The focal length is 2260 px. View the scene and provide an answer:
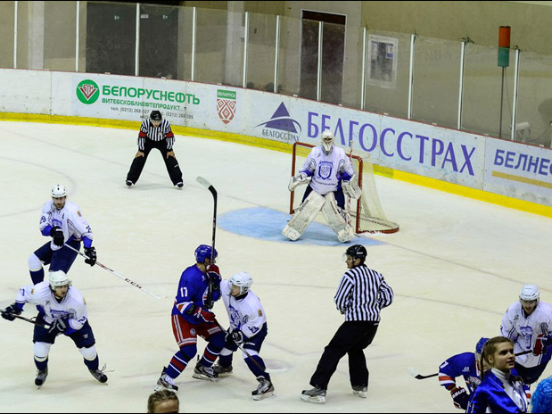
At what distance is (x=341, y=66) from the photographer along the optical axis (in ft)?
115

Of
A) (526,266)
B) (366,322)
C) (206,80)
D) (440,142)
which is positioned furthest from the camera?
(206,80)

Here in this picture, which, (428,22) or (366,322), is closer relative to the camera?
(366,322)

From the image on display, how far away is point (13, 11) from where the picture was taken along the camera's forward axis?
128 ft

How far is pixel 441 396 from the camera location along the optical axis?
53.1ft

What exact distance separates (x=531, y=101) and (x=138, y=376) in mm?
13957

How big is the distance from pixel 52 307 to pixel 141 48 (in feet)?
76.9

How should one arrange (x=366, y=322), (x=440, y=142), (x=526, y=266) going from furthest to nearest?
1. (x=440, y=142)
2. (x=526, y=266)
3. (x=366, y=322)

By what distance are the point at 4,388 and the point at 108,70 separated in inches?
914

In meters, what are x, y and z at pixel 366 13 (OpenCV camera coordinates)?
(1.64, -3.47, 40.72)

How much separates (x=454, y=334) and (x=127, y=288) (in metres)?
3.66

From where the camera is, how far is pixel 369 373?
17.4 meters

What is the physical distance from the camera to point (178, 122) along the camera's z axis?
38.3m

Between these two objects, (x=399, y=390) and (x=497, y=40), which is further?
(x=497, y=40)

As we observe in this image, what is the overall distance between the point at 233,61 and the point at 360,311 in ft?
75.4

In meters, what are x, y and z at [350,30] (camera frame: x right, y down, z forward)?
(1.15, -2.71, 34.81)

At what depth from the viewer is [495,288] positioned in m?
22.3

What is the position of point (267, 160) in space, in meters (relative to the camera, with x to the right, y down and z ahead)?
(-0.14, -0.72, 34.88)

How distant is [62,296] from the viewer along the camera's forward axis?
50.5 ft

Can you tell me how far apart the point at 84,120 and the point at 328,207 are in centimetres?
1408

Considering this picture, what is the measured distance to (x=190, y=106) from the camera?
1499 inches

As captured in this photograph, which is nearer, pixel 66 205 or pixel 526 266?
pixel 66 205

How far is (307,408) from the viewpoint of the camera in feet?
51.2
